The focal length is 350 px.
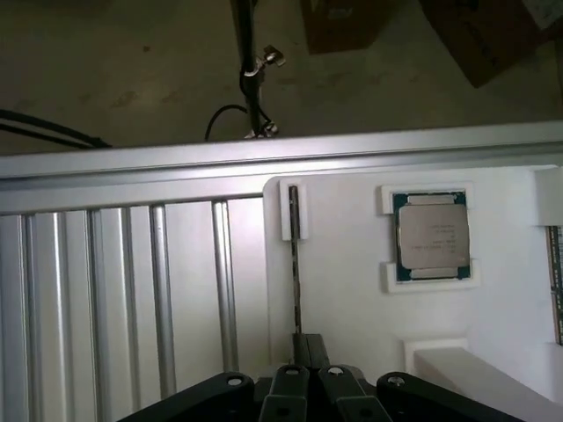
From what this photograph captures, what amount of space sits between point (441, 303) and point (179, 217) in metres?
0.171

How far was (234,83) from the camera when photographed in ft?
3.530

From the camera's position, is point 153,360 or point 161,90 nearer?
point 153,360

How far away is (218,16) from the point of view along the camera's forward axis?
3.608 ft

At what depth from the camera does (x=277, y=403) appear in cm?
8.7

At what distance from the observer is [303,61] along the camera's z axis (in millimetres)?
1101

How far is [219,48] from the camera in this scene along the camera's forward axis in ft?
3.565

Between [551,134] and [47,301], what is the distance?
344mm

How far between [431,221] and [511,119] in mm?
1180

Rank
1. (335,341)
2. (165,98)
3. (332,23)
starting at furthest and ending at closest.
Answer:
1. (165,98)
2. (332,23)
3. (335,341)

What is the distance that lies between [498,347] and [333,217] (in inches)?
5.12

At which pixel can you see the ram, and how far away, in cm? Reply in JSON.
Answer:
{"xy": [296, 265], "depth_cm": 20.3}

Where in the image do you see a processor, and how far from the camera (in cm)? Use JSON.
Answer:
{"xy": [430, 236], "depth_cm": 20.3}

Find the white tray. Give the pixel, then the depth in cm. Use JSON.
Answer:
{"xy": [351, 299], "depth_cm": 21.0}

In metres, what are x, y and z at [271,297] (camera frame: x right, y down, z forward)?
(-0.006, 0.051, 0.212)

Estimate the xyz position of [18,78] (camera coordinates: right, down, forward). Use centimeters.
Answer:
(-80.0, -41.7, 104.7)

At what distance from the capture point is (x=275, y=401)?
0.088m

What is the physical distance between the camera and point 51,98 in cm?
104.5

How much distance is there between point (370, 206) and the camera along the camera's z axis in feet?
0.705

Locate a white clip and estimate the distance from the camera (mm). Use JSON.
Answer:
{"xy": [303, 229], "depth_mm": 191}
